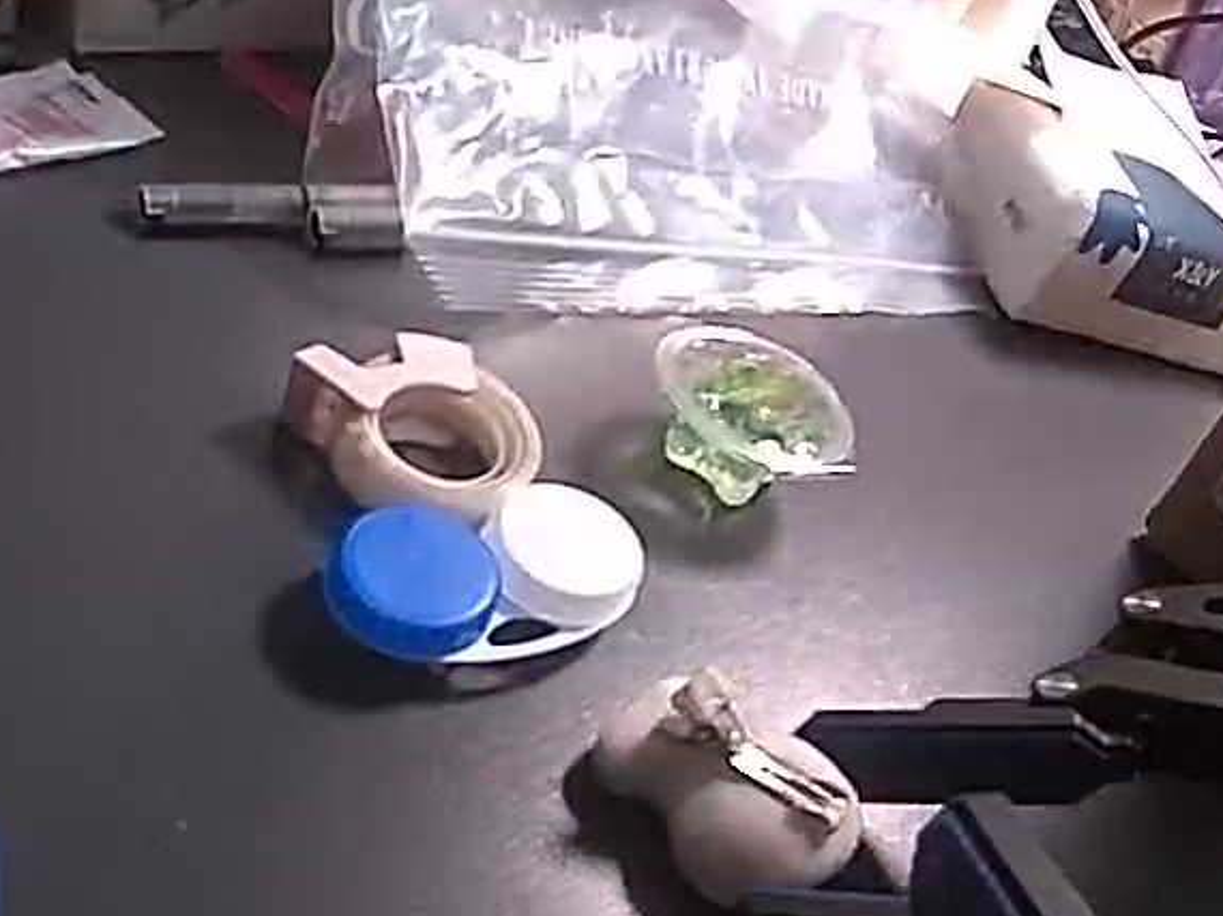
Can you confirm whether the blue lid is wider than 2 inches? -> no
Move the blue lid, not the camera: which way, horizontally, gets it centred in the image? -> right
